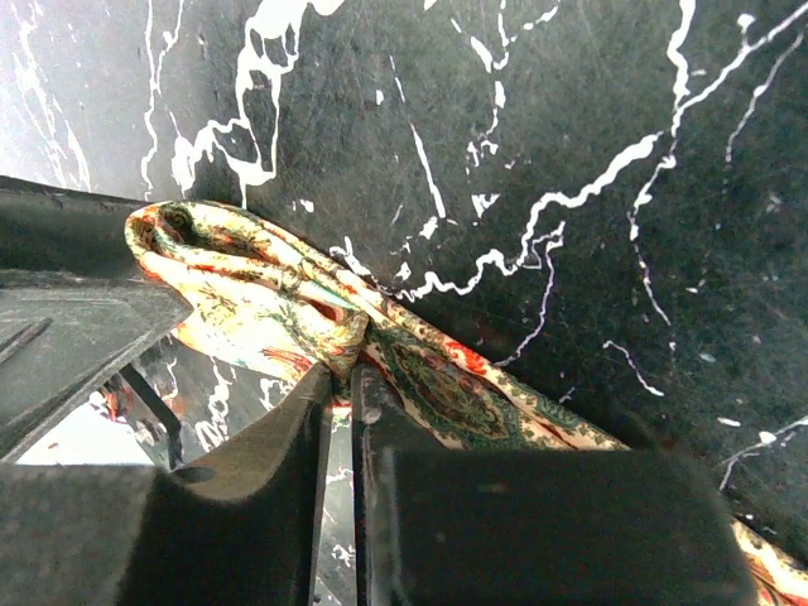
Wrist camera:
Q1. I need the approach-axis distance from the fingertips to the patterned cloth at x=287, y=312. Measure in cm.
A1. About 0.8 cm.

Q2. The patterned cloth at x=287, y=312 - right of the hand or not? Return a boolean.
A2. false

